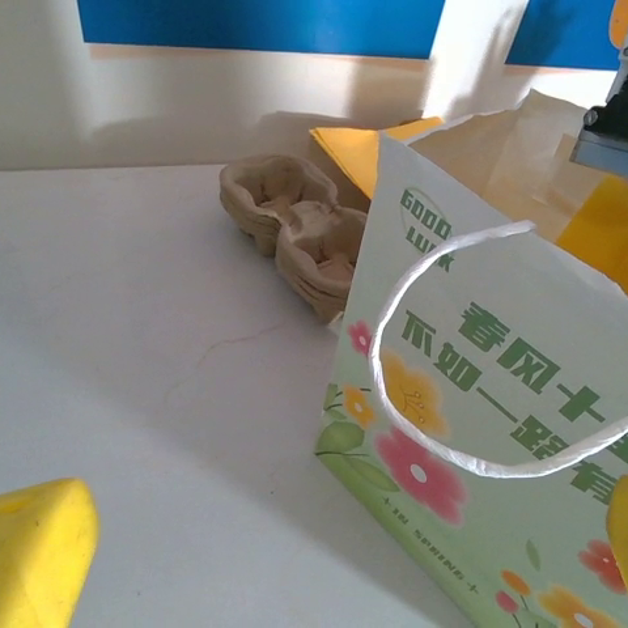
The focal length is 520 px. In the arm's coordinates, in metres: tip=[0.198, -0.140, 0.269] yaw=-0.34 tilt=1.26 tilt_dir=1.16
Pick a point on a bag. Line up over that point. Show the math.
Bag: pixel (517, 353)
Where the gripper would land: below the image
Offset right in the image ≈ 0.075 m
Offset up in the image ≈ 0.089 m
Image right, in the arm's axes = (cos(yaw), sin(yaw)) = (cos(-0.34), sin(-0.34)) = (0.943, -0.333)
Image up, in the arm's axes = (-sin(yaw), cos(yaw)) = (0.333, 0.943)
Move = offset right × image right + offset up × image up = 0.075 × (0.943, -0.333) + 0.089 × (0.333, 0.943) = (0.100, 0.059) m
Target = tip + move = (0.198, -0.140) + (0.100, 0.059) = (0.298, -0.081) m
Distance to move = √(0.100² + 0.059²) = 0.116 m
Lined up before moving (within 0.02 m)? 0.116 ≥ 0.02, so no
